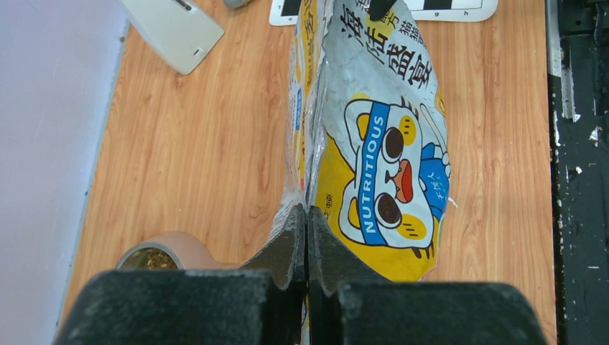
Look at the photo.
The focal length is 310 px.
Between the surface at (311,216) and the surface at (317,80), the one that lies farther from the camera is the surface at (317,80).
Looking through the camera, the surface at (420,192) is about 24.1 centimeters away.
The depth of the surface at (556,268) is 33.5 centimeters.
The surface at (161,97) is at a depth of 55.4 centimeters.
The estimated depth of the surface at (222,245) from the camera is 45.8 centimeters.
